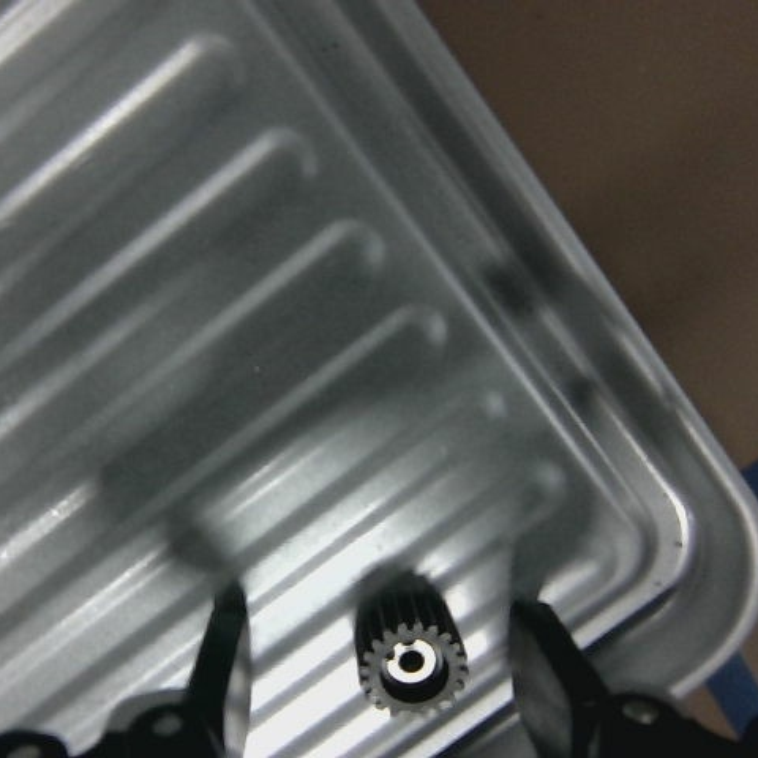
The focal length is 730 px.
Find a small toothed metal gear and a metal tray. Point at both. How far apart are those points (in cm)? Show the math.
Small toothed metal gear: pixel (411, 654), depth ≈ 14.7 cm
Metal tray: pixel (201, 291), depth ≈ 13.8 cm
Gap in the image plane ≈ 8.2 cm
Depth gap = 14.7 - 13.8 = 0.9 cm
Distance = √(gap in the image plane² + depth gap²) = √(8.2² + 0.9²) = 8.2 cm
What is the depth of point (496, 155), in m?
0.13
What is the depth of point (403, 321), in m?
0.14
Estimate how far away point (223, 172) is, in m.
0.13
